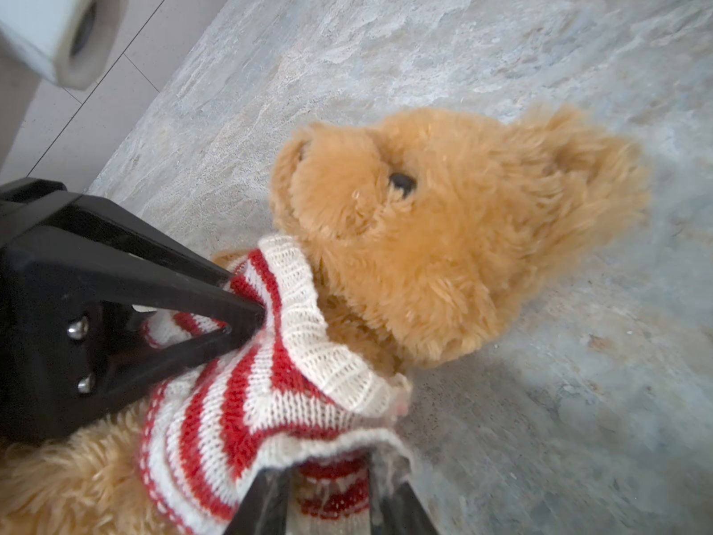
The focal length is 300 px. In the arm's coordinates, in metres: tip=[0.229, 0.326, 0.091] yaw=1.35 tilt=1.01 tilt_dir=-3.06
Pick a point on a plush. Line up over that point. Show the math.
Plush: pixel (435, 210)
Where the gripper would land: (319, 460)
Gap right in the picture ≈ 0.048 m
Gap up in the picture ≈ 0.070 m
Picture right, in the arm's axes = (cos(yaw), sin(yaw)) = (cos(1.35), sin(1.35)) = (0.219, 0.976)
Picture up, in the arm's axes = (-sin(yaw), cos(yaw)) = (-0.976, 0.219)
Move = gap right · picture right + gap up · picture up = 0.048 · (0.219, 0.976) + 0.070 · (-0.976, 0.219) = (-0.058, 0.062) m
Target = tip + move = (0.229, 0.326) + (-0.058, 0.062) = (0.171, 0.388) m
Length of the move = √((-0.058)² + 0.062²) = 0.085 m
Lined up already (within 0.02 m)? 0.085 ≥ 0.02, so no
